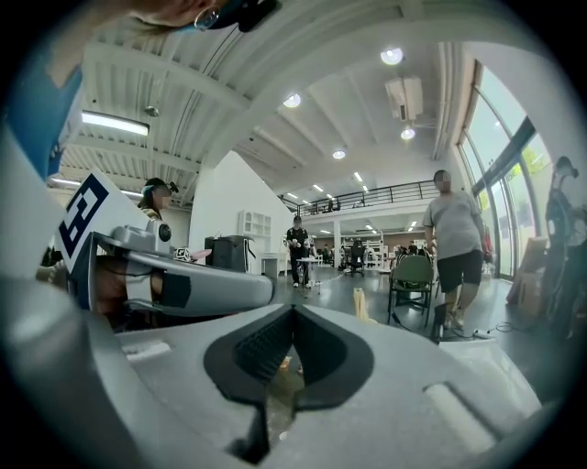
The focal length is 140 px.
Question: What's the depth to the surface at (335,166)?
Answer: That's 685 centimetres.

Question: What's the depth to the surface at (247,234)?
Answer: That's 357 centimetres.

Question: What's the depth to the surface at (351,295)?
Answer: That's 242 centimetres.

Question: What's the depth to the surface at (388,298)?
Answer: That's 205 centimetres.

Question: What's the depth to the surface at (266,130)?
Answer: That's 519 centimetres.

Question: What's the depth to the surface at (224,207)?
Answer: That's 317 centimetres.

